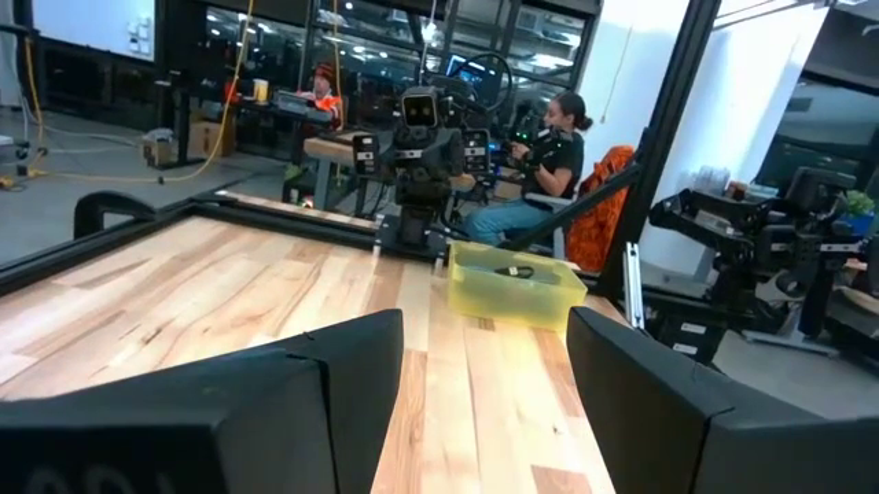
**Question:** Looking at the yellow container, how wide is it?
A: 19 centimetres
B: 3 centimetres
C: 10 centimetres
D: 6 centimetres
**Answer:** A: 19 centimetres

